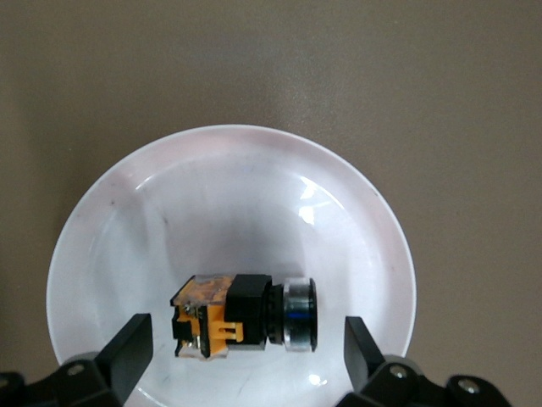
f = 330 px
[request] Locate the orange switch and estimate the distance from the camera (centimetres).
[reply] (240, 321), 14.6 cm
[request] Locate the pink plate and estimate the distance from the camera (centimetres).
[reply] (220, 196), 16.9 cm
[request] I want to know how far the surface at (515, 119) is from the camera. In centimetres, please. Reply in plain English.
[reply] Looks like 17.8 cm.
